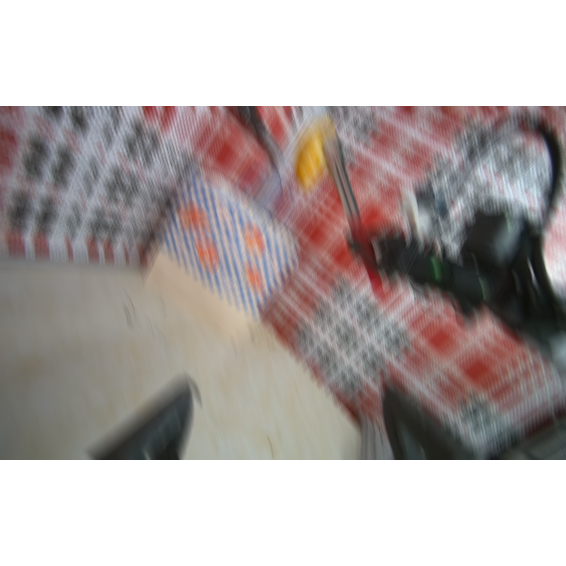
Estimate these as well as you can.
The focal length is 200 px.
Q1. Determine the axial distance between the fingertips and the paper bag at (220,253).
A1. 360 mm

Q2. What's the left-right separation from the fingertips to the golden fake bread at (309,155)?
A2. Right by 49 mm

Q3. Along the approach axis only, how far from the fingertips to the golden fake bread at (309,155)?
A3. 391 mm

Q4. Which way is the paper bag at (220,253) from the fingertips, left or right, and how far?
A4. Left by 142 mm

